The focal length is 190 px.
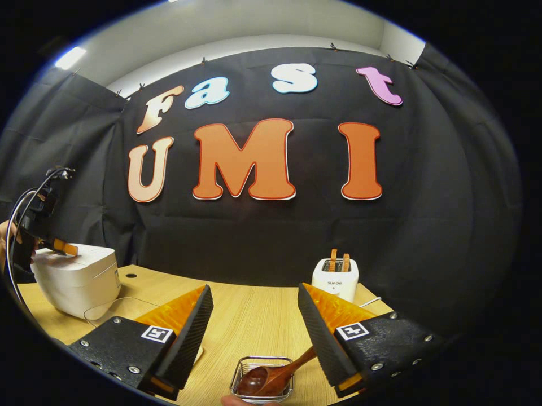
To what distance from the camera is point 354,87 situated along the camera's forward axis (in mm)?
535

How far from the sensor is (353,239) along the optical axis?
0.564m

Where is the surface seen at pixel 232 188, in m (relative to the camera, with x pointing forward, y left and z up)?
(0.592, 0.127, 0.057)

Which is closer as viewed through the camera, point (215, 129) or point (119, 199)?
point (215, 129)

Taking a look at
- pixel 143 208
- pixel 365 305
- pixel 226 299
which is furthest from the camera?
pixel 143 208

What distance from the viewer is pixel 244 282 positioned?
620mm

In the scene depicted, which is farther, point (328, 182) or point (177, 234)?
point (177, 234)

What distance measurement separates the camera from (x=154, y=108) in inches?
27.59

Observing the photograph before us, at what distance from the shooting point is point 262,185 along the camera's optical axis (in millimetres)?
579

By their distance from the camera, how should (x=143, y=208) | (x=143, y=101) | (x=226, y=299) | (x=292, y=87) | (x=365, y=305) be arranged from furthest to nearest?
(x=143, y=101) > (x=143, y=208) > (x=292, y=87) > (x=226, y=299) > (x=365, y=305)

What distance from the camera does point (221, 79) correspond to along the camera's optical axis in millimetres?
636

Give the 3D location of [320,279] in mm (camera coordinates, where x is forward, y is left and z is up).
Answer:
(389, -126, -210)

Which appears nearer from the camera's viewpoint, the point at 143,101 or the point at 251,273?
the point at 251,273

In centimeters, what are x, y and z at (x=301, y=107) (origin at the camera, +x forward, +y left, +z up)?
(56.6, -11.9, 39.2)

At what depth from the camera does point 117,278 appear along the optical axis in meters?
0.363

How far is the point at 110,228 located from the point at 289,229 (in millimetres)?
1005

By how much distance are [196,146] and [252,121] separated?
242 millimetres

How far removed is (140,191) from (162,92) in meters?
0.674

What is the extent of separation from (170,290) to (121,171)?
0.762 meters

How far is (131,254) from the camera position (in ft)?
2.357

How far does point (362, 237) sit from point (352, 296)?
0.260 metres

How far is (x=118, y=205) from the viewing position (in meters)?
0.720

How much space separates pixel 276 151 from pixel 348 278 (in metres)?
0.475
